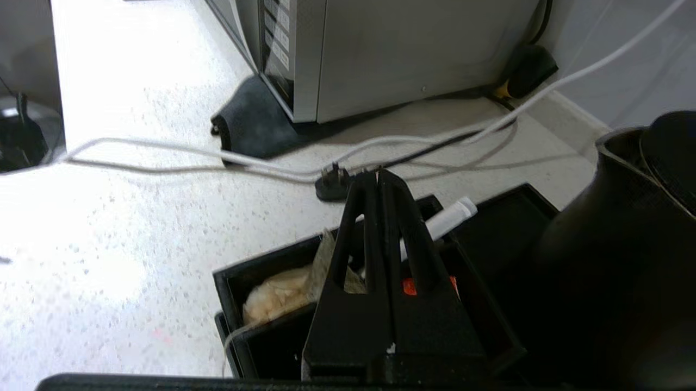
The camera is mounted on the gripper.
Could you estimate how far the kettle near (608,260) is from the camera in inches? 7.9
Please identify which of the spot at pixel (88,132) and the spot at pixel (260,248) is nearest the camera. spot at pixel (260,248)
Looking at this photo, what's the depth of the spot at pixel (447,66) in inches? 18.2
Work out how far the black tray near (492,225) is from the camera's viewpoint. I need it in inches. 14.6
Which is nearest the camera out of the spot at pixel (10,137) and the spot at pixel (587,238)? spot at pixel (587,238)
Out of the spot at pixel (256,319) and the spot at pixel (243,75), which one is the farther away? spot at pixel (243,75)
